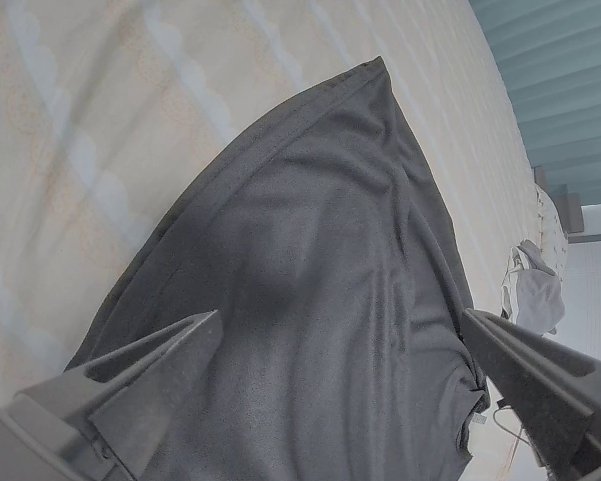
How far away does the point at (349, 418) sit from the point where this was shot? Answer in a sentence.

The point at (349, 418) has a depth from the camera of 207 mm.

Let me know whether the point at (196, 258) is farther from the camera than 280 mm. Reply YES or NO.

NO.

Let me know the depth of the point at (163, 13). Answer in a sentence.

The point at (163, 13) lies at roughly 115 mm from the camera.

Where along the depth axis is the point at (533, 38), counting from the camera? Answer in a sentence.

The camera depth at the point at (533, 38) is 715 mm.

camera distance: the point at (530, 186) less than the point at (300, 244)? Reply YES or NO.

NO.

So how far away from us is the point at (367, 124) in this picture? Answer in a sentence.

From the viewpoint of this photo, the point at (367, 124) is 210 mm away.

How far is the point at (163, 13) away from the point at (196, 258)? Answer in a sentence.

Going straight from the point at (163, 13) to the point at (196, 258) covers 148 mm.

